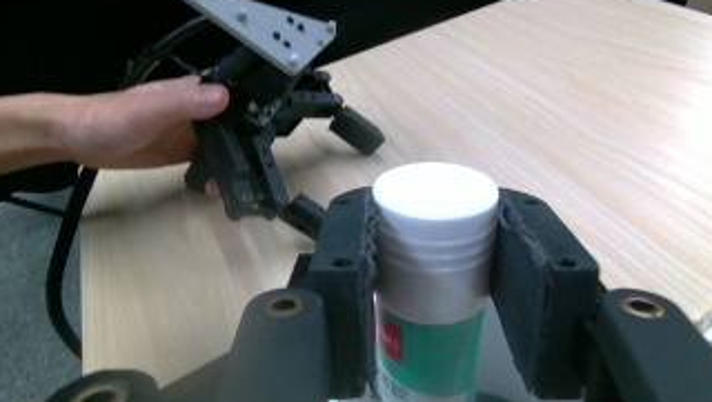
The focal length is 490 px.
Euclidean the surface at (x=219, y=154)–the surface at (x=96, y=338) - 13.3 cm
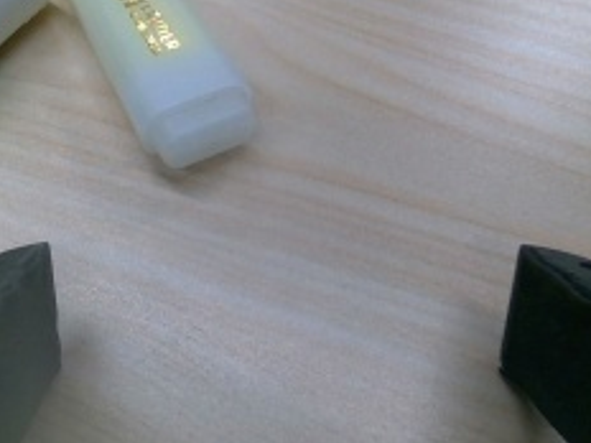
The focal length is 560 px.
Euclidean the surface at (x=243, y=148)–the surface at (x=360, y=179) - 2.7 cm
